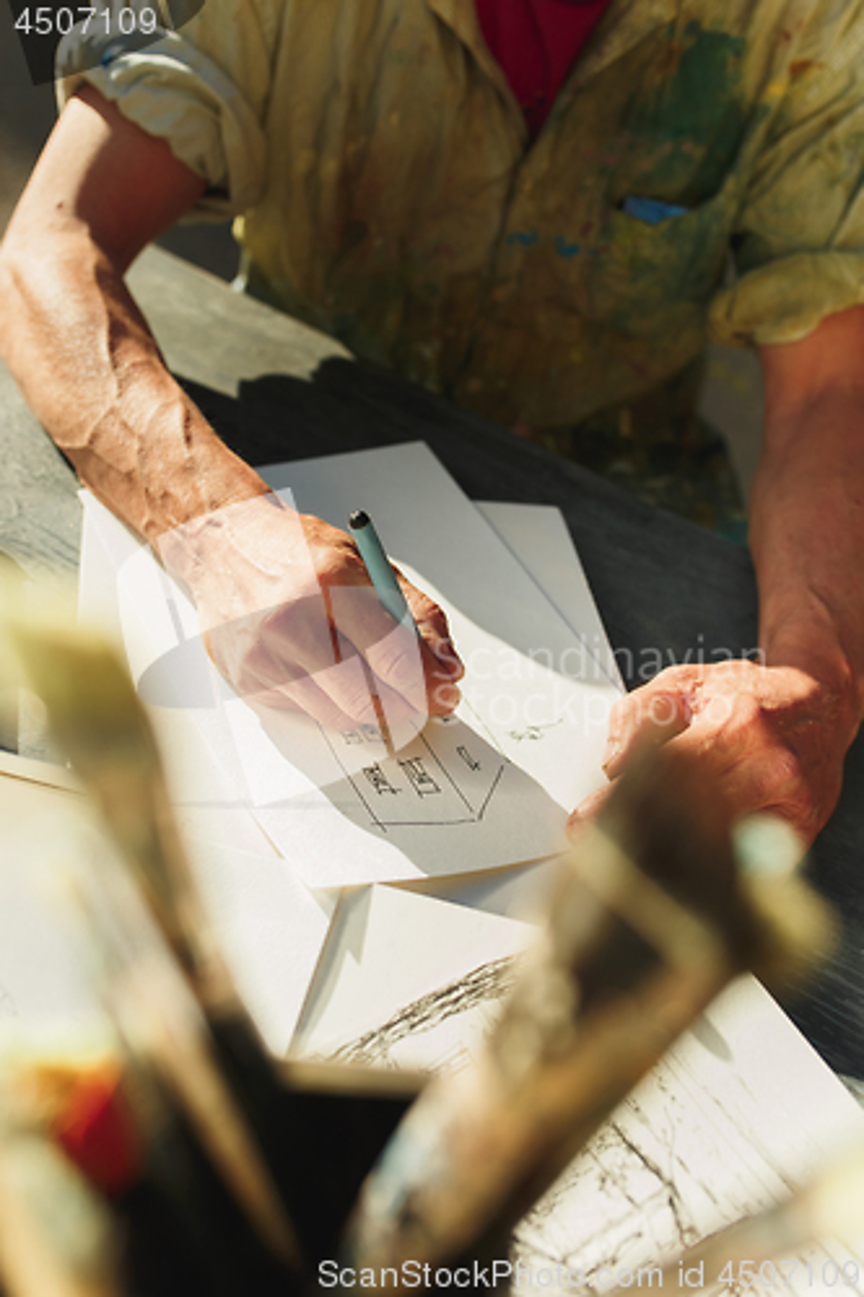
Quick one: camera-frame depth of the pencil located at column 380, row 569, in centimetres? 38.1 centimeters
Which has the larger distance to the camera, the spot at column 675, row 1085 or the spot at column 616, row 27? The spot at column 616, row 27
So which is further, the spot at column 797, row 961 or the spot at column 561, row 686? The spot at column 561, row 686
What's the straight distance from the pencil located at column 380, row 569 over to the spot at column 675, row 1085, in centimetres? 19.7 centimeters
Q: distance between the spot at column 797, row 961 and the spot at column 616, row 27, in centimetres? 49.6 centimeters
